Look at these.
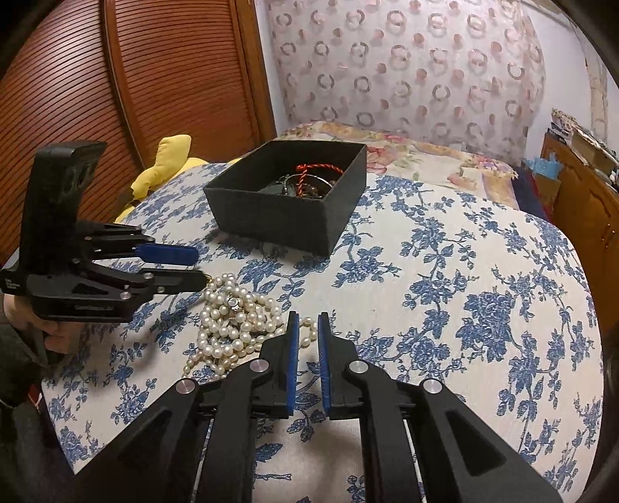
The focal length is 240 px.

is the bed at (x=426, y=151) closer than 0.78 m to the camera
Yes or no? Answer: no
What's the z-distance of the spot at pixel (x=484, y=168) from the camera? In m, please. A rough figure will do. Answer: Close to 0.86 m.
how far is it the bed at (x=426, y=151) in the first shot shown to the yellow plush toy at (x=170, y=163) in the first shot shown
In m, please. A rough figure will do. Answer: My estimate is 1.14 m.
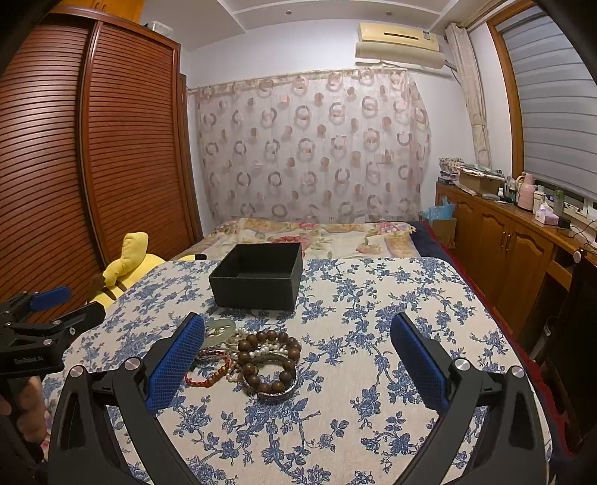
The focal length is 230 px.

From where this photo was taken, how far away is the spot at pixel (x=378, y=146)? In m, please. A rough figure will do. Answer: I'd say 1.89 m.
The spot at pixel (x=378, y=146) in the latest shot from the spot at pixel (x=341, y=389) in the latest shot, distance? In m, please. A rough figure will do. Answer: 2.15 m or so.
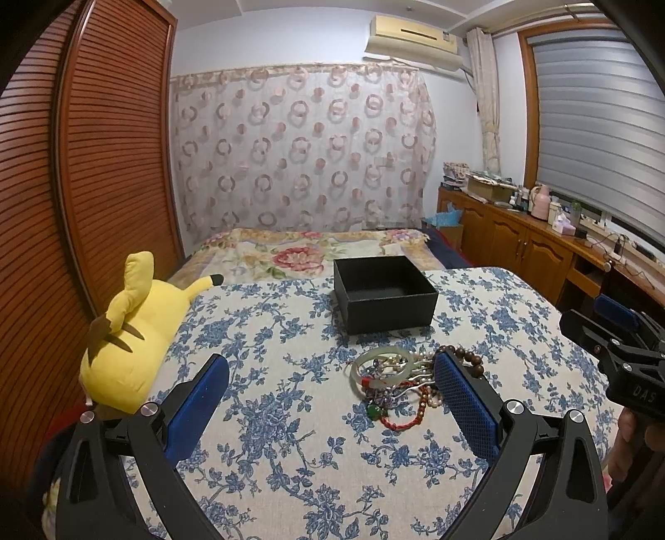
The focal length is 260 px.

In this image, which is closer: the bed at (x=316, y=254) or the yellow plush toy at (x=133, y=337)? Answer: I'd say the yellow plush toy.
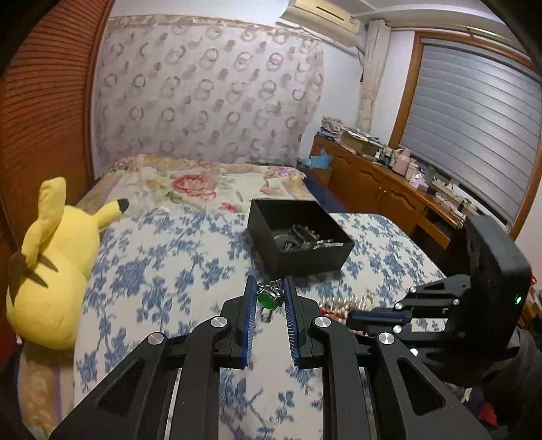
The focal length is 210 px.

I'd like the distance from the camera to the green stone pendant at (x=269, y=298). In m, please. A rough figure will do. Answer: Looks like 0.12 m.
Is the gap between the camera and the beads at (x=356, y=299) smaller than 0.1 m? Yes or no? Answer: no
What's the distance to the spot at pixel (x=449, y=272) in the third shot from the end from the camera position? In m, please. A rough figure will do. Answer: Roughly 0.38 m from the viewpoint.
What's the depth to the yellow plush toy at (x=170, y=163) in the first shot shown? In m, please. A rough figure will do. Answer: 0.57 m.
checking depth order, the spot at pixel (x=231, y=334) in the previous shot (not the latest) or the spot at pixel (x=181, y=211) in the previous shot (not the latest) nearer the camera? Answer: The spot at pixel (x=231, y=334) in the previous shot (not the latest).
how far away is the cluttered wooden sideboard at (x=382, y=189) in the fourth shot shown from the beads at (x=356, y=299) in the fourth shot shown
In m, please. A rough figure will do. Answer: About 1.48 m, straight-line.
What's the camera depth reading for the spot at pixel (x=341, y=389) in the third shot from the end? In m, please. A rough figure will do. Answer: Depth: 0.20 m.
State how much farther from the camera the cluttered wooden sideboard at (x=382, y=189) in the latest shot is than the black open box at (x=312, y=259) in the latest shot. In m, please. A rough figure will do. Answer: I'd say 1.18 m.
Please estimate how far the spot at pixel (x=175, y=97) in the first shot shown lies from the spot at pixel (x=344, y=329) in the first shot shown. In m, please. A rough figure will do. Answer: Looks like 1.08 m.
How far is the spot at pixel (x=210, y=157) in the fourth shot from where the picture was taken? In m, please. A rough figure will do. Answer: That's 2.00 m.
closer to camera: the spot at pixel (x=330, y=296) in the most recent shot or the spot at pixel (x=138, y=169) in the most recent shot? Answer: The spot at pixel (x=330, y=296) in the most recent shot sits closer.
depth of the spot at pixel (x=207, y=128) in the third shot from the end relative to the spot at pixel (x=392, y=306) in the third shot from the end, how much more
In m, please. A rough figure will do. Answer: 1.70 m.
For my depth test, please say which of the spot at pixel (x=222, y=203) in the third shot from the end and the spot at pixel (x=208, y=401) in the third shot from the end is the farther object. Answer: The spot at pixel (x=222, y=203) in the third shot from the end is the more distant one.
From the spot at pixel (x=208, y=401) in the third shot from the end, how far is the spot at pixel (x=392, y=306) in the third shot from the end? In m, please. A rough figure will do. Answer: About 0.28 m apart.
